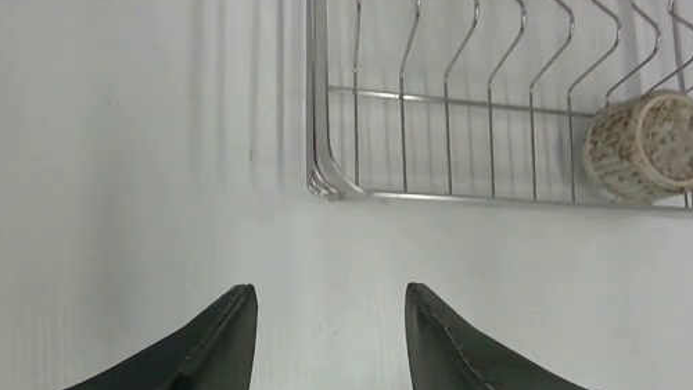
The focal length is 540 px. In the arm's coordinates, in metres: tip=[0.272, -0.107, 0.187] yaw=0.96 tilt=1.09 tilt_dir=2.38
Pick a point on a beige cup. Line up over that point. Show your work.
Beige cup: at (649, 145)
Going straight down, the gripper lands at: (251, 318)
Gap right in the picture: about 0.225 m
Gap up in the picture: about 0.102 m
Picture right, in the arm's axes = (cos(yaw), sin(yaw)) = (cos(0.96), sin(0.96)) = (0.574, 0.819)
Picture up, in the arm's axes = (-sin(yaw), cos(yaw)) = (-0.819, 0.574)
Move = gap right * picture right + gap up * picture up = 0.225 * (0.574, 0.819) + 0.102 * (-0.819, 0.574) = (0.046, 0.243) m
New position = tip + move = (0.272, -0.107) + (0.046, 0.243) = (0.318, 0.136) m
Length of the move = sqrt(0.046^2 + 0.243^2) = 0.247 m
Already lined up (within 0.02 m)? 0.247 >= 0.02, so no
